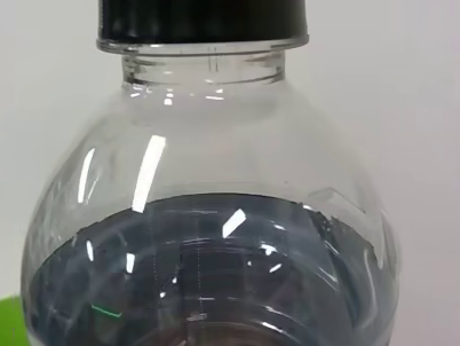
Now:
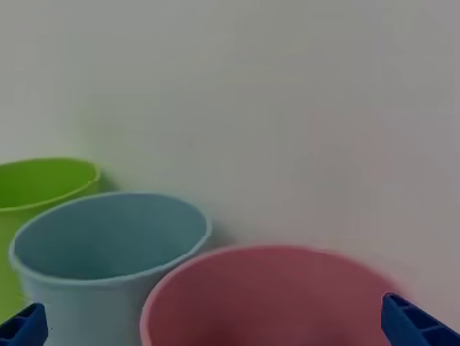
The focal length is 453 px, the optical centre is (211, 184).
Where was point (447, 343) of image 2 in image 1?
on the gripper
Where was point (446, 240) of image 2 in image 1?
out of view
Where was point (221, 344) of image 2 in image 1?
out of view
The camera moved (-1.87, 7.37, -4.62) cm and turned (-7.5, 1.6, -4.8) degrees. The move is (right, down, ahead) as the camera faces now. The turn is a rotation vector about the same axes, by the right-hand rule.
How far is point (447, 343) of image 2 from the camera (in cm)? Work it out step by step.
Match in image 1: it moves with the camera, so can't triangulate
Depth by eye ~ 11.8 cm
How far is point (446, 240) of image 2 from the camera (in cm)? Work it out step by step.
Match in image 1: out of view, so can't triangulate
Depth by eye ~ 30.5 cm
